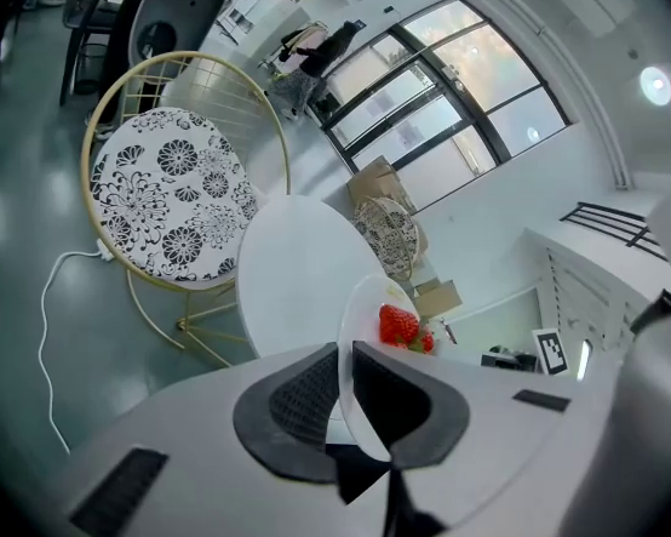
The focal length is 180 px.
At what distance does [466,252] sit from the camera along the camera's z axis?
2.921 meters

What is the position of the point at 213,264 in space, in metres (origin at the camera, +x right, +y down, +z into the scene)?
(-0.262, -0.005, 0.356)

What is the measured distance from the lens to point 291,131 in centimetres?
233.9

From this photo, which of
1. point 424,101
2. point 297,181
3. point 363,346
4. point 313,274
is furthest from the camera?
point 424,101

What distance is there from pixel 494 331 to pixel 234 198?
194.39 inches

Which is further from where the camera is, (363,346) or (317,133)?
(317,133)

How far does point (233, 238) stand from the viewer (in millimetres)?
422

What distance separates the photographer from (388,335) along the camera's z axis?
5.64 inches

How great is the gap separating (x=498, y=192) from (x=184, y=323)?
413.0cm

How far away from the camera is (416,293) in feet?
11.204

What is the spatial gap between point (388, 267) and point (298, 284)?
69.3 cm

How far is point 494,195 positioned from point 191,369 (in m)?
4.127

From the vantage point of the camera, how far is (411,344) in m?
0.144

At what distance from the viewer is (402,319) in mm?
148

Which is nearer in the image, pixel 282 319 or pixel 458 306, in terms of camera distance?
pixel 282 319

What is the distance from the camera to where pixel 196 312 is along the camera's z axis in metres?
0.658

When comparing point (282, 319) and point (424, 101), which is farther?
point (424, 101)

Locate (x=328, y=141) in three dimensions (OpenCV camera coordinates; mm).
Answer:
(-158, -2644, 3294)

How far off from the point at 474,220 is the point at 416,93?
2637 mm

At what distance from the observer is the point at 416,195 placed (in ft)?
10.250

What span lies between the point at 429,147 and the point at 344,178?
5.652 feet

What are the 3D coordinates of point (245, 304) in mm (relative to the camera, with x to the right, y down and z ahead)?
(-109, 45, 209)

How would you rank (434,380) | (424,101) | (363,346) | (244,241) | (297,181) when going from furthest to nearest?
1. (424,101)
2. (297,181)
3. (244,241)
4. (363,346)
5. (434,380)
